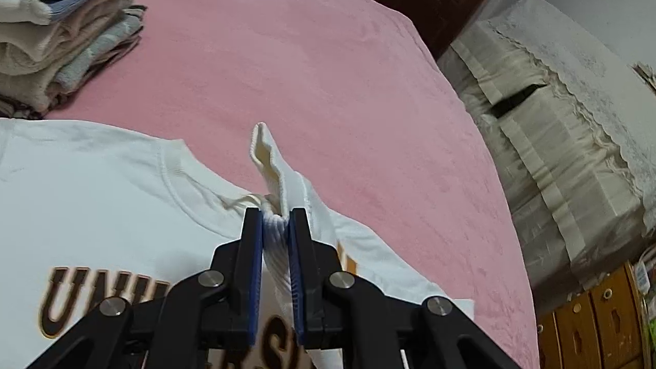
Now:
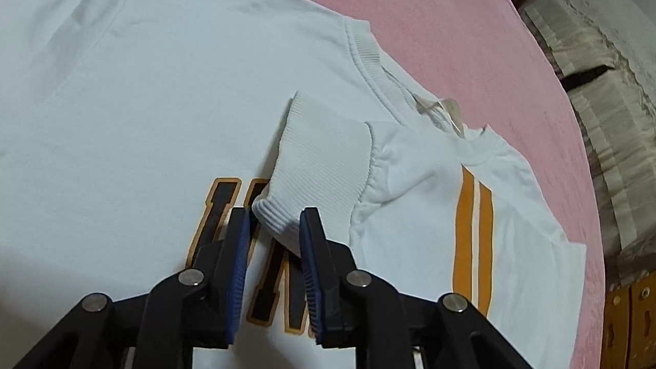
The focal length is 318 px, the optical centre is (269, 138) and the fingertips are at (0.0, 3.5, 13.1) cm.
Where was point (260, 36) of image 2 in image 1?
[90, 170]
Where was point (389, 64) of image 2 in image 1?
[198, 171]
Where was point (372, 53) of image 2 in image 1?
[176, 168]
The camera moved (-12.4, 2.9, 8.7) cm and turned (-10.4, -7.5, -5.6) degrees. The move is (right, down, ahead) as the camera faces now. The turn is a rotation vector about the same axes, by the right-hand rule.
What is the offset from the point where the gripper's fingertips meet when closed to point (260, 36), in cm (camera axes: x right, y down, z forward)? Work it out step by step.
In image 1: (90, 170)
Lens distortion: too large to triangulate
Estimated depth ≈ 19.0 cm
Right of the camera ≈ -0.6 cm
Down from the camera ≈ -6.3 cm
Offset = (right, down, depth) - fingertips = (-0.6, -6.3, 19.0) - (0.0, 3.5, 13.1) = (-0.6, -9.8, 5.9) cm
Would closing now pinch that exact spot? no
